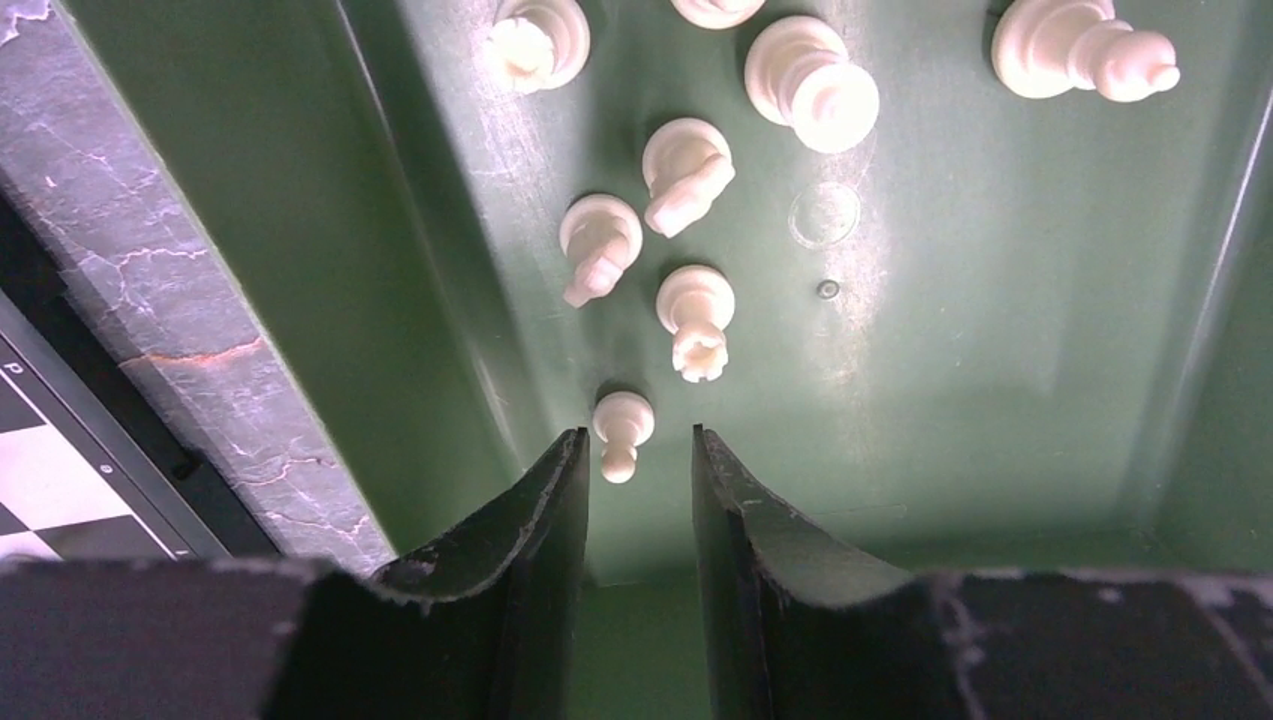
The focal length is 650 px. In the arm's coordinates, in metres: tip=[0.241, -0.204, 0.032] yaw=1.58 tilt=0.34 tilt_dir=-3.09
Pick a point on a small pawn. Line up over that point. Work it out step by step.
Small pawn: at (625, 413)
Where the gripper would land: (640, 398)
Error right in the picture ≈ -0.004 m
Error up in the picture ≈ -0.004 m
Picture right, in the arm's axes = (cos(yaw), sin(yaw)) = (cos(1.58), sin(1.58)) = (-0.009, 1.000)
Picture up, in the arm's axes = (-sin(yaw), cos(yaw)) = (-1.000, -0.009)
Move = error right * picture right + error up * picture up = -0.004 * (-0.009, 1.000) + (-0.004) * (-1.000, -0.009) = (0.004, -0.004) m
Goal = tip + move = (0.241, -0.204) + (0.004, -0.004) = (0.245, -0.208) m
Distance to move = sqrt(0.004^2 + (-0.004)^2) = 0.006 m
Lined up before moving (within 0.02 m)? 0.006 < 0.02, so yes
